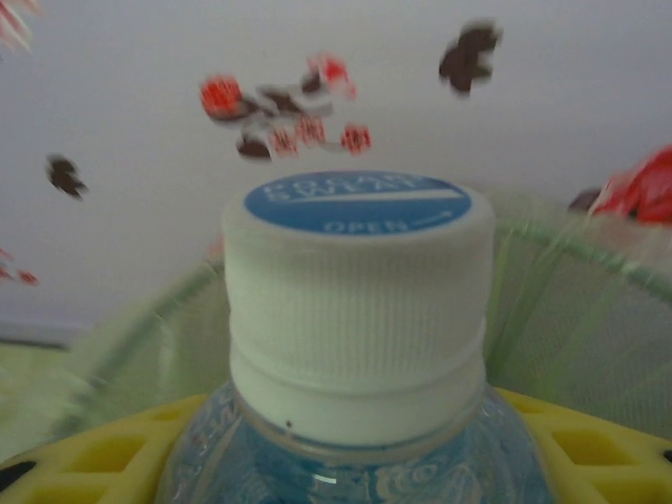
Let me know the depth of point <515, 270>. I need it in centimetres. Round it. Number only.
Answer:
21
For this photo, is the white-capped bottle at <358, 306> or point <594, 25> closer to the camera?
Answer:
white-capped bottle at <358, 306>
quick check: point <431, 254> or point <74, 412> closer to cam?
Answer:
point <431, 254>
Taking depth into account, what's the distance between point <515, 270> and the white-capped bottle at <358, 306> in centimetres? Round it. Number only.
Answer:
17
the depth at point <202, 331> in centimetres? Round it. Number only.
Answer:
18
What's the straight distance from point <74, 412> over to point <443, 442> in centimetres? Round it. Number only.
Answer:
13
How far from the camera would you say point <443, 442> is in centimetres? Round it. Number only.
Answer:
7
Give the depth of point <605, 423> relative to the camera. I need it in centimetres. Round it. Number only.
Answer:
7
